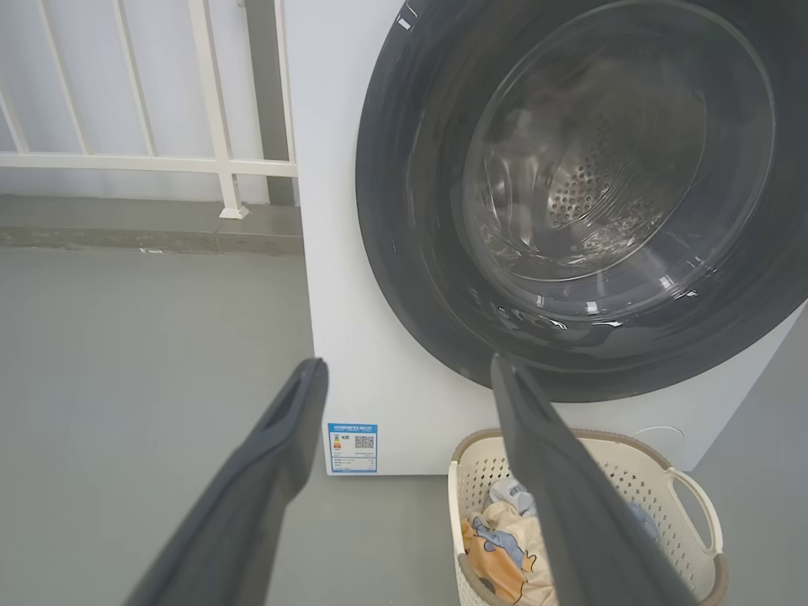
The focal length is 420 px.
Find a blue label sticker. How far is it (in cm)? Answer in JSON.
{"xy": [352, 436], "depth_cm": 54.1}
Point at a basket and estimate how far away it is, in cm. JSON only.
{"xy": [644, 476], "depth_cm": 53.5}
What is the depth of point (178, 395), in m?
0.715
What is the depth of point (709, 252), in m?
0.430
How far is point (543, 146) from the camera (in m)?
0.405
